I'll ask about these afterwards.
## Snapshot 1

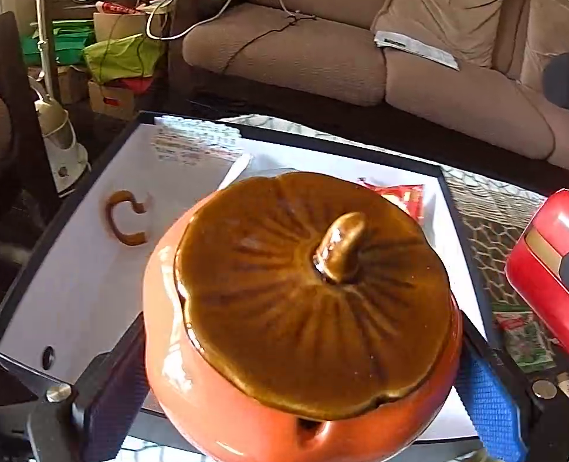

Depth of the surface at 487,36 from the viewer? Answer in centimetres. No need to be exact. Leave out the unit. 114
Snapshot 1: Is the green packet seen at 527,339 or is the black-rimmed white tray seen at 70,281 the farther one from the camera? green packet
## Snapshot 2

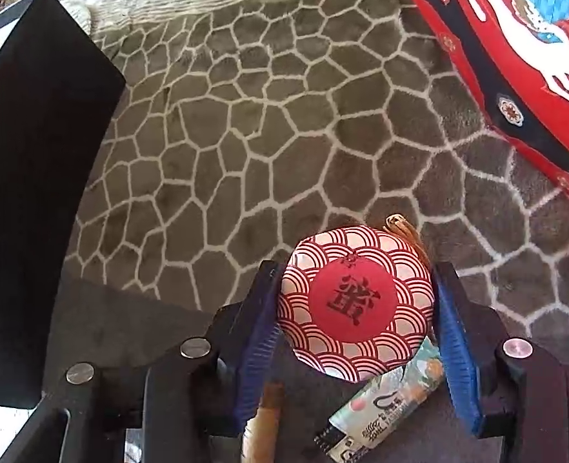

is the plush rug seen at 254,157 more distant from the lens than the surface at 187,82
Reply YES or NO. NO
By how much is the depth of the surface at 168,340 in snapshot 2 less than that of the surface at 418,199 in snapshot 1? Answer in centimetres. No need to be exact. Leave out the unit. 13
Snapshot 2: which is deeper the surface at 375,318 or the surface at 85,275 surface at 85,275
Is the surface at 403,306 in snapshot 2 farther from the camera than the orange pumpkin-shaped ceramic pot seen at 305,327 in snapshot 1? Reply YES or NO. YES
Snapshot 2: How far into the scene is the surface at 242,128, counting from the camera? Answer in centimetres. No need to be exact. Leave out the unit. 24
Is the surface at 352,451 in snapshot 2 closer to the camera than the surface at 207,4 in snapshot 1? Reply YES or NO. YES
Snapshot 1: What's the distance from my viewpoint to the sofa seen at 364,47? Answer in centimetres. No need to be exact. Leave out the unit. 102
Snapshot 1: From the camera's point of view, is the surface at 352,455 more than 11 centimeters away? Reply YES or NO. NO
